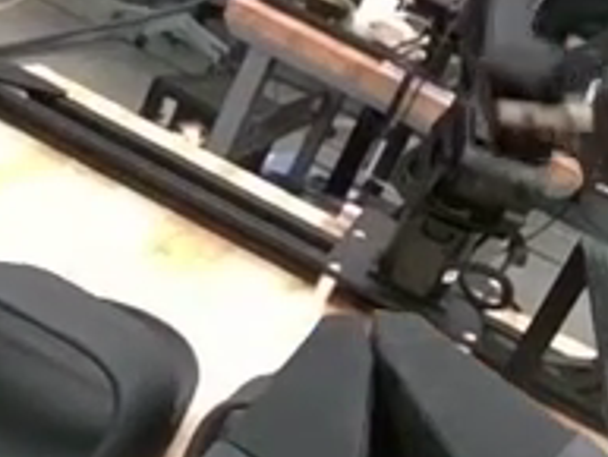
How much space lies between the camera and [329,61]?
2.140 m

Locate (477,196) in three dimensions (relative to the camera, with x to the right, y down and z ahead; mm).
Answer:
(121, -23, 722)

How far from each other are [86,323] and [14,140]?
1.570ft

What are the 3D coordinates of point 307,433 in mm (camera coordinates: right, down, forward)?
(0, 15, 75)

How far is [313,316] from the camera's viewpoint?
0.717 m

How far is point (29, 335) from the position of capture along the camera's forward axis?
13.74 inches

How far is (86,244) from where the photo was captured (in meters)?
0.660

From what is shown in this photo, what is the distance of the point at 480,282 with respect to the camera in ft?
2.536

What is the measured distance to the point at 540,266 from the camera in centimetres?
78.6

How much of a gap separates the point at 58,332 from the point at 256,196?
0.548 m

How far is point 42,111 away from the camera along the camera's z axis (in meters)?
0.827

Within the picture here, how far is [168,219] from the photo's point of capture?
2.533ft

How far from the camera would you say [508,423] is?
78 millimetres

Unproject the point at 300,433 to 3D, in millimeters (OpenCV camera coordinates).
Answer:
(0, 15, 75)

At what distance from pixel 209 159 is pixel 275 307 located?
0.243 m
